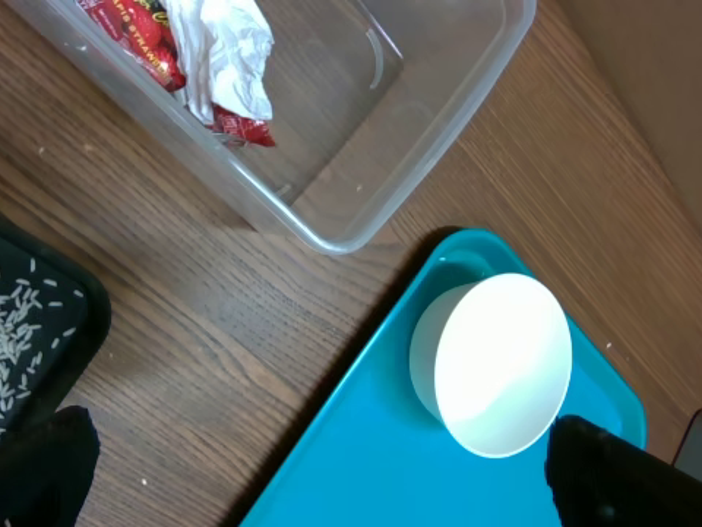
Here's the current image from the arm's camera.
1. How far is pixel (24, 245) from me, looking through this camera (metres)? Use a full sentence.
Looking through the camera, pixel (24, 245) is about 0.22 m away.
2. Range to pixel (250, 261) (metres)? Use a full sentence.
Pixel (250, 261) is at a depth of 0.28 m.
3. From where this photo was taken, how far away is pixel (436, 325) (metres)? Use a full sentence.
Pixel (436, 325) appears at a camera distance of 0.31 m.
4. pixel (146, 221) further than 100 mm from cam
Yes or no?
Yes.
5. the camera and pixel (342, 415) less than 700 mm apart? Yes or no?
Yes.
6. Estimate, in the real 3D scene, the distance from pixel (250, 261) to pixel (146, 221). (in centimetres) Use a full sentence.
Measured point to point, pixel (250, 261) and pixel (146, 221) are 6 cm apart.
